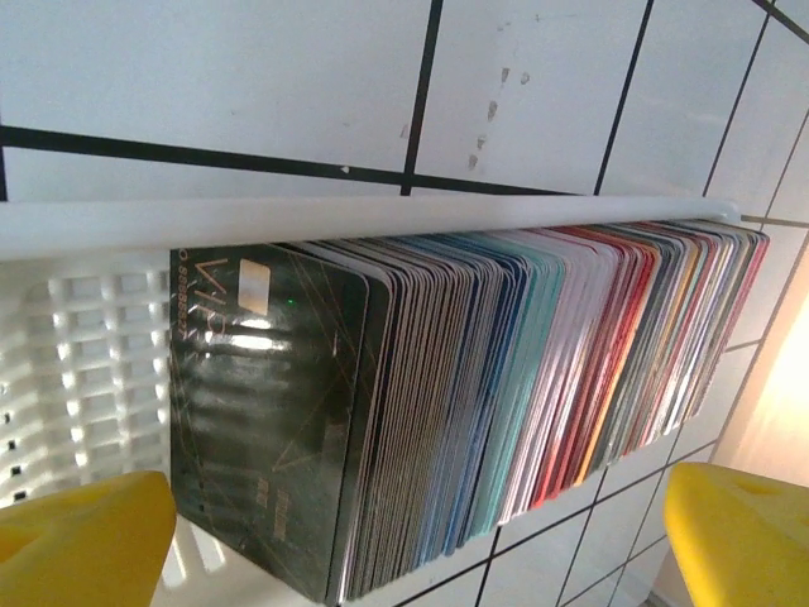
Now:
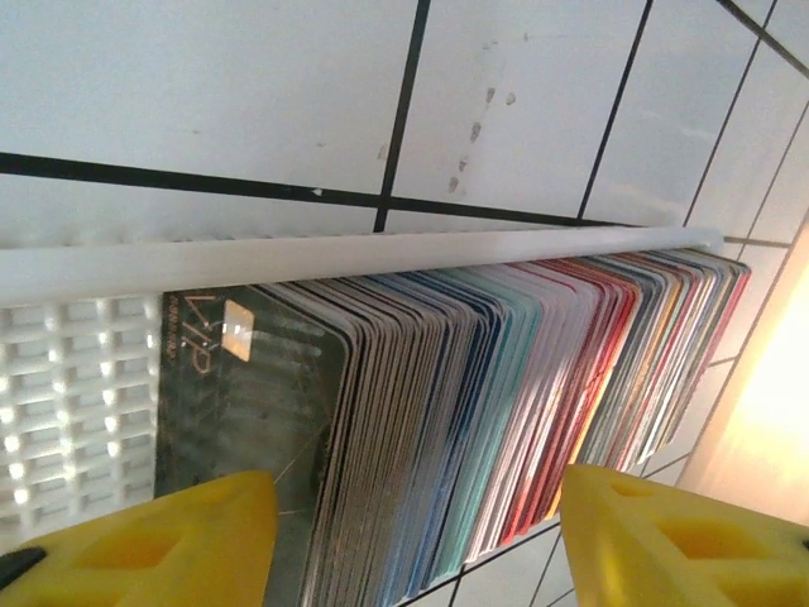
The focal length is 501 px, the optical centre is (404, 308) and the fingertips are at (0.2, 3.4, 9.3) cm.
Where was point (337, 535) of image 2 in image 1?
[378, 483]
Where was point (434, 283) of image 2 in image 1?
[460, 244]
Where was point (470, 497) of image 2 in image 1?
[502, 454]
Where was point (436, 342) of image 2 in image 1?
[466, 294]
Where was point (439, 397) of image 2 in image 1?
[470, 349]
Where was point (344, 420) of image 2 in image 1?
[382, 365]
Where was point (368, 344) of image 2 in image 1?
[403, 291]
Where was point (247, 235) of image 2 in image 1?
[276, 197]
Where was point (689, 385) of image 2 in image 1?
[712, 355]
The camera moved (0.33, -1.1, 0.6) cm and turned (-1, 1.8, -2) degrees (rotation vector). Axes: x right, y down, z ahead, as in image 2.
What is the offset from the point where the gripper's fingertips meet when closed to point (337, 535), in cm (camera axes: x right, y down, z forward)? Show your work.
Same point in image 1: (378, 483)
Lens distortion: small
Corrected for the turn = (378, 483) rotated by (1, -1.8, 2) degrees = (356, 472)
Parallax in y = 472 - 535 = -63 px
Pixels from centre = 472 - 308 = 164 px
Depth = (focal length · move down - pixels from centre · move ahead) / parallax = (501 · (-1.1) - 164 · 0.6) / (-63) = (-551.1 - 98.4) / (-63) = -649.5 / (-63) = 10.3 cm
Right of the camera = (x - centre x) · depth / focal length = (337 - 404) · 10.3 / 501 = -1.4 cm
Down from the camera = (y - centre y) · depth / focal length = (535 - 308) · 10.3 / 501 = 4.7 cm
From the fingertips = (right, down, depth) - fingertips = (-1.4, 4.7, 10.3) - (0.2, 3.4, 9.3) = (-1.6, 1.3, 1.0) cm
If I closed now, would that point be between the fingertips? maybe
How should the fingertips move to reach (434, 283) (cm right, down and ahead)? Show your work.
Same point in image 1: (460, 244)
Lens distortion: small
Corrected for the turn = (460, 244) rotated by (1, -1.8, 2) degrees = (447, 237)
Parallax in y = 237 - 283 = -46 px
Pixels from centre = 237 - 308 = -71 px
Depth = (focal length · move down - pixels from centre · move ahead) / parallax = (501 · (-1.1) - (-71) · 0.6) / (-46) = (-551.1 - (-42.6)) / (-46) = -508.5 / (-46) = 11.1 cm
Right of the camera = (x - centre x) · depth / focal length = (434 - 404) · 11.1 / 501 = 0.7 cm
Down from the camera = (y - centre y) · depth / focal length = (283 - 308) · 11.1 / 501 = -0.6 cm
From the fingertips = (right, down, depth) - fingertips = (0.7, -0.6, 11.1) - (0.2, 3.4, 9.3) = (0.5, -4.0, 1.8) cm
If I closed now, would that point be between the fingertips? no
